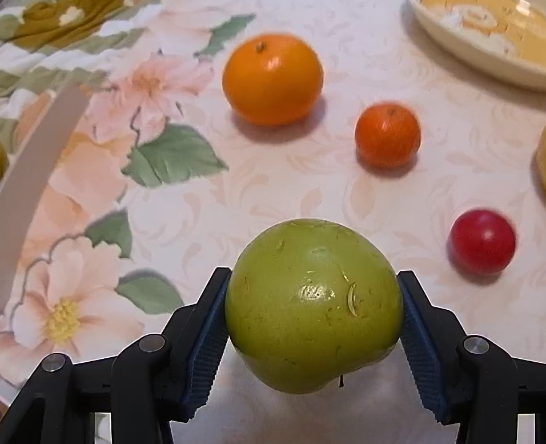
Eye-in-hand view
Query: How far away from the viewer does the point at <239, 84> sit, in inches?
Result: 7.1 inches.
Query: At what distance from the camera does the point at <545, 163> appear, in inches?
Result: 5.9 inches.
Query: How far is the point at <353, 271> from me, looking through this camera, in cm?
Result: 8.9 centimeters.
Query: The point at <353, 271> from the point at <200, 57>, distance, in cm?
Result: 23.2 centimeters.
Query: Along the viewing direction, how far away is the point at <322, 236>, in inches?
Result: 3.8 inches.
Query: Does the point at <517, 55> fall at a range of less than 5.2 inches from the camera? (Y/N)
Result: N.
